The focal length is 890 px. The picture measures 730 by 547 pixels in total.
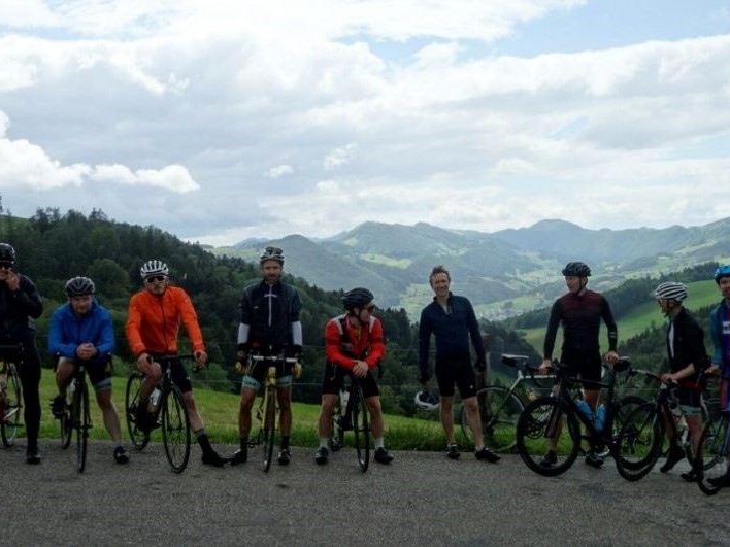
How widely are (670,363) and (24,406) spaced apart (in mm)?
7415

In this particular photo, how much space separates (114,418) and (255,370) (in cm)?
175

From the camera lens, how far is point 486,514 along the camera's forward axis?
8.27m

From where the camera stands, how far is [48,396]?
4023cm

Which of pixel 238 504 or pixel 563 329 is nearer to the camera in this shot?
pixel 238 504

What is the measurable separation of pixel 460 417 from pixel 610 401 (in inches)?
105

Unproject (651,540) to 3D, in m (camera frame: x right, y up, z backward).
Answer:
(2.42, -2.26, -7.56)

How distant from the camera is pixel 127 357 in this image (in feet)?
215

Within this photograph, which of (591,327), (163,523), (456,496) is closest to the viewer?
(163,523)

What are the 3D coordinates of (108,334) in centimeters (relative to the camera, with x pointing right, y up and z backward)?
(-293, -70, -1008)

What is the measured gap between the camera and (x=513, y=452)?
1188 centimetres

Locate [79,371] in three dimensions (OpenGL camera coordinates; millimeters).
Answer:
(-3223, -1108, -9941)

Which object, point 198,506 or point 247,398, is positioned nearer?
point 198,506

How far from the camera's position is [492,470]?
10.5 m

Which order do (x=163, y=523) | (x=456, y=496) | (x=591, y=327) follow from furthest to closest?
(x=591, y=327) → (x=456, y=496) → (x=163, y=523)

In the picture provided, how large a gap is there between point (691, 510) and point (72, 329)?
684 cm

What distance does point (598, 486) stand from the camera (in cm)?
960

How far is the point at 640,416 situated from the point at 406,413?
36617mm

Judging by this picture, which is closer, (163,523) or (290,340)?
(163,523)

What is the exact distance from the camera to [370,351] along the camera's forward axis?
34.7 ft

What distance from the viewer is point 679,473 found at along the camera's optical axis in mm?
10592

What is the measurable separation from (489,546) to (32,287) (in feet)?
19.5

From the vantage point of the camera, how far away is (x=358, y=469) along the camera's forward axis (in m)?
10.2
